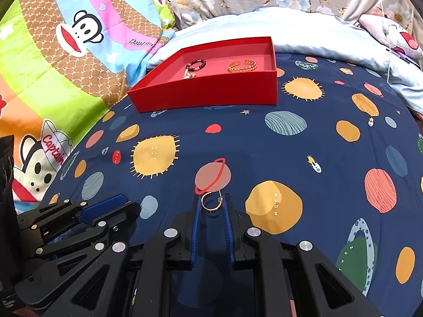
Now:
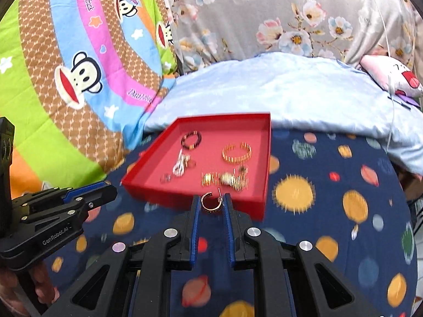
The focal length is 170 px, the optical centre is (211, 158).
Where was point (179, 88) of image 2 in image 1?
[179, 37]
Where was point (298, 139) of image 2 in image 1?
[300, 60]
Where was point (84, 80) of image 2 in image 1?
[85, 33]
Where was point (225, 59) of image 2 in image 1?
[222, 14]
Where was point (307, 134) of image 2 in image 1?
[309, 57]
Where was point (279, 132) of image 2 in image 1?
[281, 55]
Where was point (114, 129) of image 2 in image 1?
[116, 71]
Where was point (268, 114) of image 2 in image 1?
[270, 37]
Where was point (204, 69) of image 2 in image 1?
[202, 23]
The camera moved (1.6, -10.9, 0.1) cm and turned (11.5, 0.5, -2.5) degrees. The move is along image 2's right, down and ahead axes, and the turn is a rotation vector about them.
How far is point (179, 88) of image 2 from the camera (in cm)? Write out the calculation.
In image 1: (179, 37)
Lens distortion: too large to triangulate
Depth by eye ≈ 74.2 cm
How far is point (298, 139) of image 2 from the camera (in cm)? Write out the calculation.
In image 1: (300, 60)
Lens distortion: too large to triangulate
Depth by eye ≈ 33.8 cm
